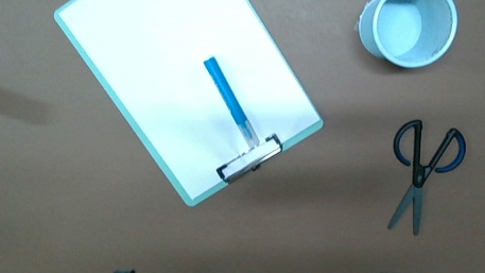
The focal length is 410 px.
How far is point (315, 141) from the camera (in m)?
0.557
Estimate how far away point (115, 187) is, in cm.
56.9
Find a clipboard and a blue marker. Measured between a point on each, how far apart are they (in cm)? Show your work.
Clipboard: at (171, 10), depth ≈ 52.2 cm
Blue marker: at (211, 64), depth ≈ 52.1 cm
Gap in the image plane ≈ 8.7 cm
Depth gap = 52.2 − 52.1 = 0.1 cm
Distance = √(gap in the image plane² + depth gap²) = √(8.7² + 0.1²) = 8.7 cm
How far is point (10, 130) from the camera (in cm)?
55.3
